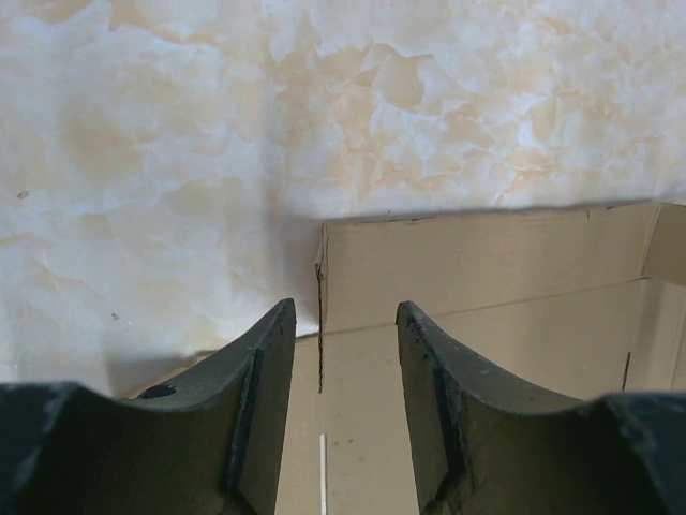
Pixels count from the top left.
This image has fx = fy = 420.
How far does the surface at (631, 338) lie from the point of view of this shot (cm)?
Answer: 32.8 cm
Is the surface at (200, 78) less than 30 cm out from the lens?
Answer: Yes
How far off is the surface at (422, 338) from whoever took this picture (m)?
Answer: 0.108 m
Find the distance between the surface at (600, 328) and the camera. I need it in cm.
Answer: 31.0 cm
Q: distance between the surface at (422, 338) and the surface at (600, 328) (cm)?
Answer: 26.6 cm
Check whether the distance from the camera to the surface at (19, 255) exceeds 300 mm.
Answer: No
